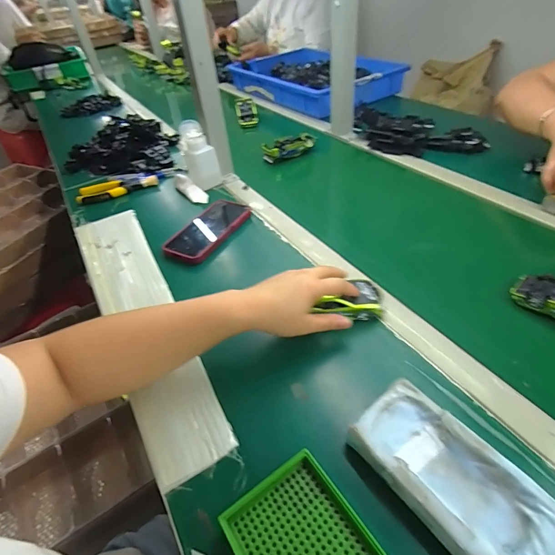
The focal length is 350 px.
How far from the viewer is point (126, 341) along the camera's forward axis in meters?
0.361

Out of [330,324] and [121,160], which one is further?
[121,160]

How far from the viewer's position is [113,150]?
874 millimetres

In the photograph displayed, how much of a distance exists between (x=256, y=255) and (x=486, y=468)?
1.400ft

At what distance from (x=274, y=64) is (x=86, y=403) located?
4.374ft

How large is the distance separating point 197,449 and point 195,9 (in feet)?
2.120

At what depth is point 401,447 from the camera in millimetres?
307

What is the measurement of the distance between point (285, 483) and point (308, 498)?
2.2 cm

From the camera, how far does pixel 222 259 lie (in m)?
0.579

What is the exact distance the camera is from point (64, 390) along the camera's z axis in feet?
1.134

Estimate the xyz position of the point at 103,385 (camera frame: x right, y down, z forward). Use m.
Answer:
(-0.180, 0.111, 0.359)

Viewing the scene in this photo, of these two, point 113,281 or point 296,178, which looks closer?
point 113,281

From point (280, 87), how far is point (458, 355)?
920 millimetres

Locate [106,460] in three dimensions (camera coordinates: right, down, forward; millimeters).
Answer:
(-284, 302, 576)

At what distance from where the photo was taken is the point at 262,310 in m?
0.366

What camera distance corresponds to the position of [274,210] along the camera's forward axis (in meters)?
0.659

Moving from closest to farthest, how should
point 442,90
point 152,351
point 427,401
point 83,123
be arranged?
point 427,401 → point 152,351 → point 83,123 → point 442,90

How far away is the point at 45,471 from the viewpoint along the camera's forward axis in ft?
1.902

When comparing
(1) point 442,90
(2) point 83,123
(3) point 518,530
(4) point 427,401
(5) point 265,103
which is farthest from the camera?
(1) point 442,90

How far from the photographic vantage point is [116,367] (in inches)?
14.17

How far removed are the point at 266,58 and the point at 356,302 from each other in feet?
4.110

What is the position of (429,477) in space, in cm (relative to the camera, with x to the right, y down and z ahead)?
(12.7, 16.8, 29.2)

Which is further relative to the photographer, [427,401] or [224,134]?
[224,134]
